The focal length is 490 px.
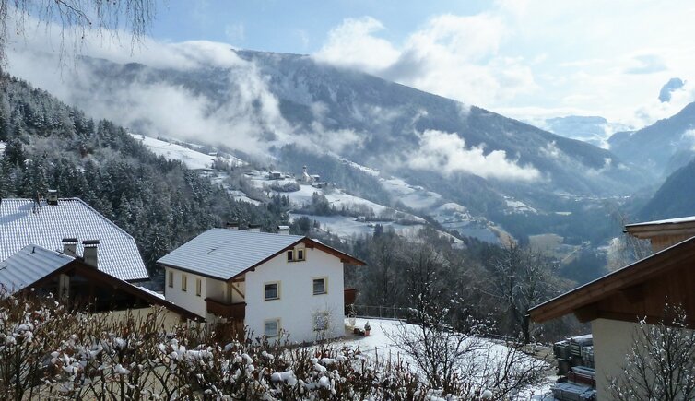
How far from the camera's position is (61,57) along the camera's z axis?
10.8 ft

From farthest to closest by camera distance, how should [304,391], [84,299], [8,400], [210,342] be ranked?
1. [84,299]
2. [210,342]
3. [8,400]
4. [304,391]

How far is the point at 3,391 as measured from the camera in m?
5.05

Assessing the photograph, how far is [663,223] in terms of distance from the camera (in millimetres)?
9422

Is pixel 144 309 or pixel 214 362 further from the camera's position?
pixel 144 309

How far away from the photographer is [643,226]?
387 inches

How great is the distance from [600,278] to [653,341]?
107 centimetres

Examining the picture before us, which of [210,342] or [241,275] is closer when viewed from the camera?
[210,342]

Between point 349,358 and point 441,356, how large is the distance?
7555 millimetres

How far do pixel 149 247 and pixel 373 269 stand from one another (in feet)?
105

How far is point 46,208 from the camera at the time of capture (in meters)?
32.8

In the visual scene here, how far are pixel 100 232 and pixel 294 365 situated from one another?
30.2m

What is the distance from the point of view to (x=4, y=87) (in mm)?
3643

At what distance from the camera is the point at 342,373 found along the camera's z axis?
453cm

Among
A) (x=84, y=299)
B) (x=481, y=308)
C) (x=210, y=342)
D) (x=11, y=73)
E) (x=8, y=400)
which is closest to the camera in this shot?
(x=11, y=73)

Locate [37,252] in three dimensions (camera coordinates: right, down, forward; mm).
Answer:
(-12232, 2036, 19234)

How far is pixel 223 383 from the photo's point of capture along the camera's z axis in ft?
14.6

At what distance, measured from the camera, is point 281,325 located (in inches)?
1069

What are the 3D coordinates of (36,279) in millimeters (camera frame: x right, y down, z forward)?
(-9398, 2395, 14734)

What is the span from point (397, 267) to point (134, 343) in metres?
52.7

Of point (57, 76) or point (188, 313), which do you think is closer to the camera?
point (57, 76)

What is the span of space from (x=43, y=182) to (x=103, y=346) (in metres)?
82.1

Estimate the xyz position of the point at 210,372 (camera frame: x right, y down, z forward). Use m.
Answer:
(-1.27, 1.60, 4.53)
